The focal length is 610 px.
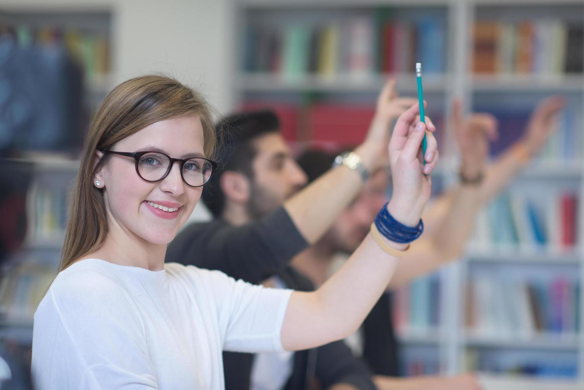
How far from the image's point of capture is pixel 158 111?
96 cm

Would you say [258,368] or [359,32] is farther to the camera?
[359,32]

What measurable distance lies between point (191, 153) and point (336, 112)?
262 cm

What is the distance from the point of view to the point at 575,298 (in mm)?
3367

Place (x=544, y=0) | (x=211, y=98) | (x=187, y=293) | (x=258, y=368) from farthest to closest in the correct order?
(x=544, y=0), (x=258, y=368), (x=211, y=98), (x=187, y=293)

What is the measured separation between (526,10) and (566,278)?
1612 millimetres

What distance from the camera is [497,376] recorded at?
3488 millimetres

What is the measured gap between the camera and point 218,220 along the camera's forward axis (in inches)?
67.1

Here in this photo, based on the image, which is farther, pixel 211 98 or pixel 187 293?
pixel 211 98

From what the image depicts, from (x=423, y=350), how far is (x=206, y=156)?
292 centimetres

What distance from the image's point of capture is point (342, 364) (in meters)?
1.82

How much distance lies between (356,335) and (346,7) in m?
2.17

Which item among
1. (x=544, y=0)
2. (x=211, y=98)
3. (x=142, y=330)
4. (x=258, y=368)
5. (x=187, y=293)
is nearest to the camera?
(x=142, y=330)

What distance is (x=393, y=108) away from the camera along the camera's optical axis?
1456 mm

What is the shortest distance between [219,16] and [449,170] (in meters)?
1.57

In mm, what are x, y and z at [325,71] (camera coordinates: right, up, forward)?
(201, 733, 3629)

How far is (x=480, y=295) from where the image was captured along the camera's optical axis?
3436mm

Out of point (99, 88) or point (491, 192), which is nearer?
point (491, 192)

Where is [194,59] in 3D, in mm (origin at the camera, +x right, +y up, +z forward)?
(-553, 771, 3484)

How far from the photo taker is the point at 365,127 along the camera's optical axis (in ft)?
11.5

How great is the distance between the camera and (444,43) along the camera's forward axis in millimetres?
3504

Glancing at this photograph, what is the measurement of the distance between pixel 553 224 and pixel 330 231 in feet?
5.69

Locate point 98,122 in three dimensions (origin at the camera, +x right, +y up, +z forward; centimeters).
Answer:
(-31, 12, 98)
